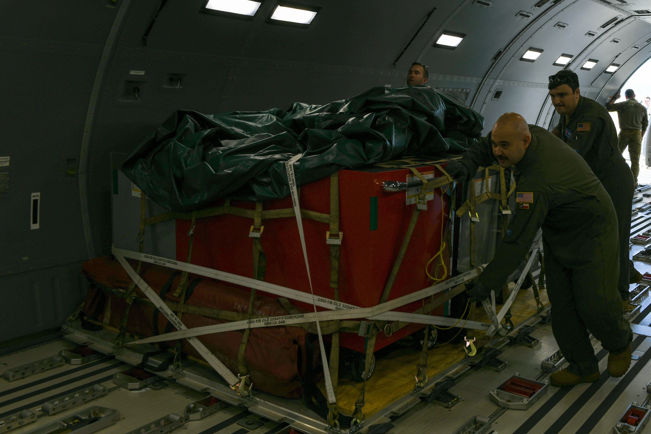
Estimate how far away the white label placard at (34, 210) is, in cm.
435.5
